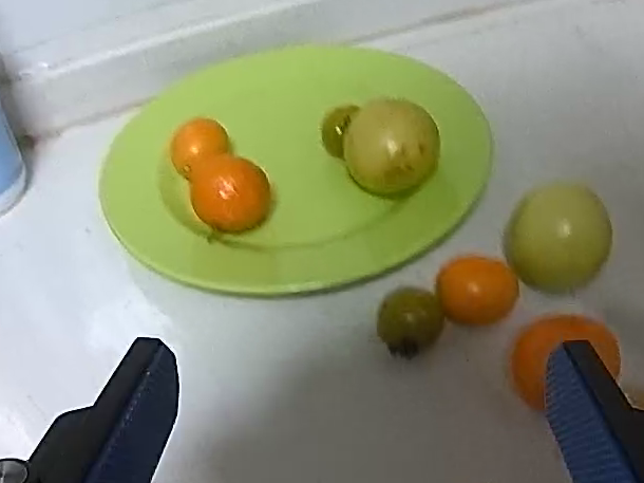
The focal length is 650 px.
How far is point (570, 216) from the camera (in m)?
0.27
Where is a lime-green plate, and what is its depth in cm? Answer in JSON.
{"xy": [329, 233], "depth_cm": 32.7}
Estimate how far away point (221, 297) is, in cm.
30.4
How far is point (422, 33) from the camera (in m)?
0.50
